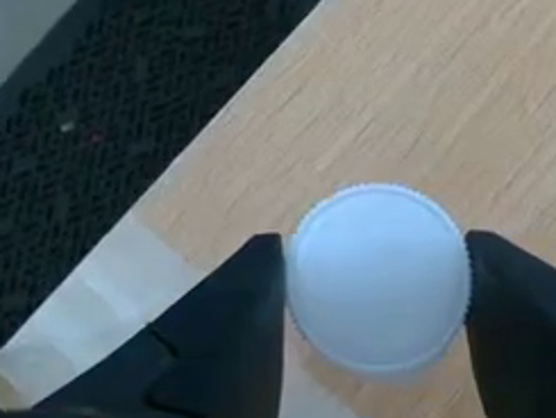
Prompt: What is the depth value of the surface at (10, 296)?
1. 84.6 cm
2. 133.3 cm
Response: 1

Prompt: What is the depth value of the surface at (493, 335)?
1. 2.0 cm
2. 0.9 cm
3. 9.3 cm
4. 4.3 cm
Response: 3

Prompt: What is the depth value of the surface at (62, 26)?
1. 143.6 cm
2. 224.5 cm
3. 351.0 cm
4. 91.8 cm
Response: 4

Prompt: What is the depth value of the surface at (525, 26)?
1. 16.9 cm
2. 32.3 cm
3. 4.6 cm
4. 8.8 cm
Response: 1

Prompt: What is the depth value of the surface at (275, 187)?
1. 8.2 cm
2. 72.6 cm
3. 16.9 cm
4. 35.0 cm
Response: 3

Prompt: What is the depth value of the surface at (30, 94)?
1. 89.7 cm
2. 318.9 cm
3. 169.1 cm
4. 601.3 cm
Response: 1

